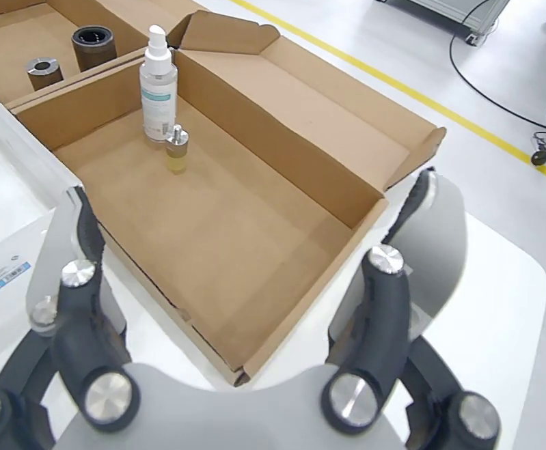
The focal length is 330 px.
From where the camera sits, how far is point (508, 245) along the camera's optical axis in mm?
441

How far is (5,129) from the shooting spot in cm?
26.6

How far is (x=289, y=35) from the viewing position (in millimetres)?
1822

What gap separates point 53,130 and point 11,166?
0.203ft

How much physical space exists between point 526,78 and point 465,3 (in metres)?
0.706

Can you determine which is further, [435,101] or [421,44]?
[421,44]

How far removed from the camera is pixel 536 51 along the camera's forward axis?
102.86 inches

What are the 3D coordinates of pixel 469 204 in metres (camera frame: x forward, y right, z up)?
(1.396, 0.815, 0.086)

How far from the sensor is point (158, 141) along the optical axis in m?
0.390

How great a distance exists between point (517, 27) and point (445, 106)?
7.039 feet

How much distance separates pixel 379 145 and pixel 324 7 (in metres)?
2.281

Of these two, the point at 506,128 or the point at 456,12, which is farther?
the point at 456,12

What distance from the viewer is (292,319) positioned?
0.842ft

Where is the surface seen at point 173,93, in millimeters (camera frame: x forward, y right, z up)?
(340, -112, 145)

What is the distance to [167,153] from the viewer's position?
1.175 ft

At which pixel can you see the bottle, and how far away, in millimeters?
(158, 89), 324 millimeters

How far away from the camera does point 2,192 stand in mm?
319

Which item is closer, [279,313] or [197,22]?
[279,313]
